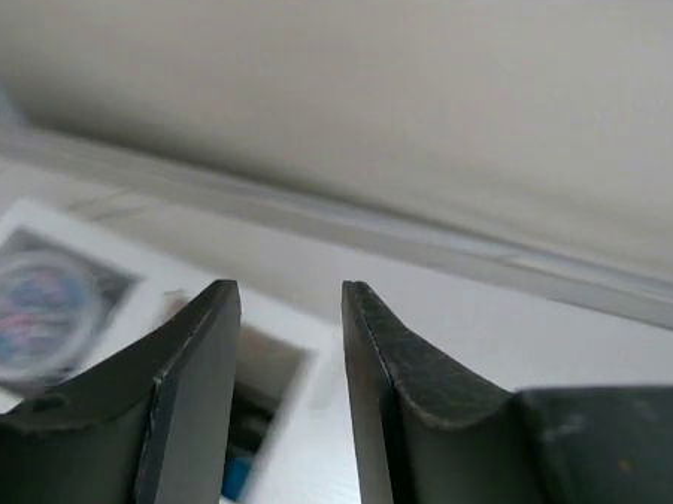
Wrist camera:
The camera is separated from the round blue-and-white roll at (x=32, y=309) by 10.3 in.
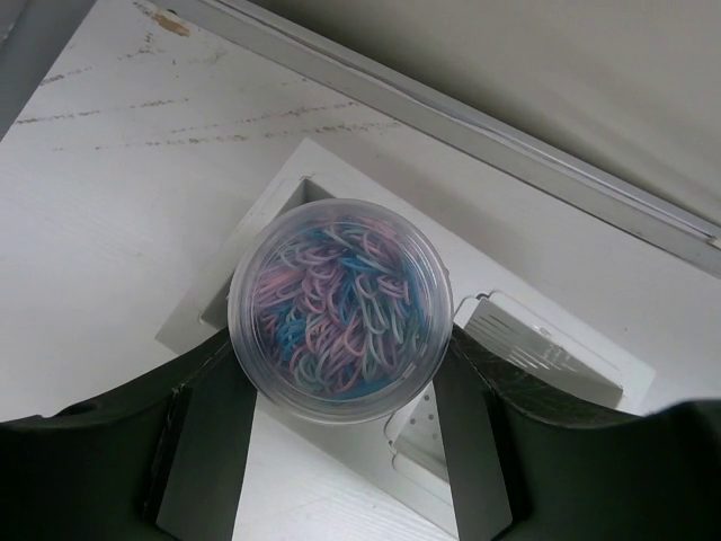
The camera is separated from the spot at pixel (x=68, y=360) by 11.5 in.
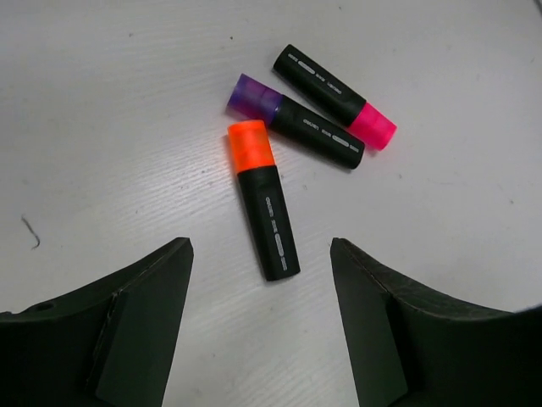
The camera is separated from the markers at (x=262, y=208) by 8.3 in.
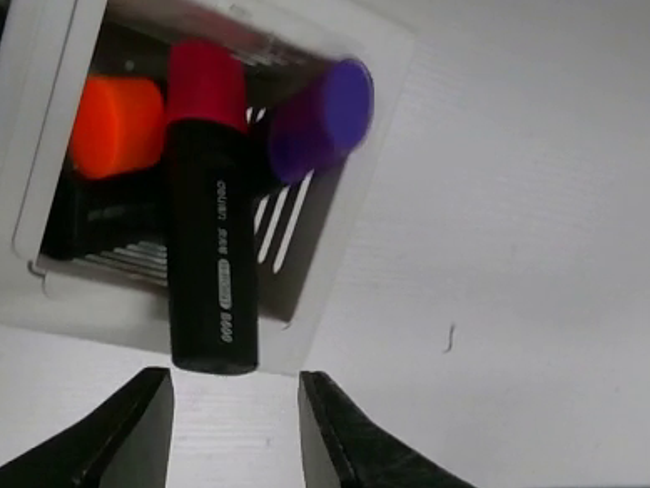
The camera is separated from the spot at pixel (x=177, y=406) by 12.9 in.
